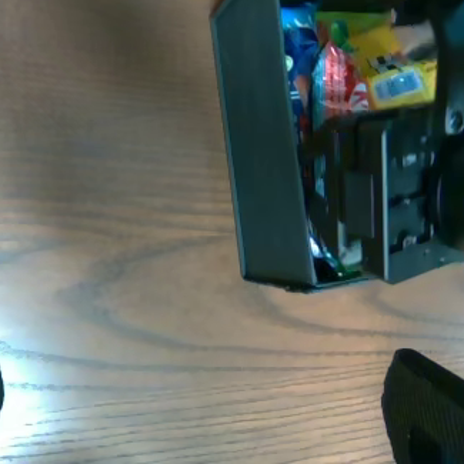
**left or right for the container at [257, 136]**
right

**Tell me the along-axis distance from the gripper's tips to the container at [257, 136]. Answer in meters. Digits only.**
0.195

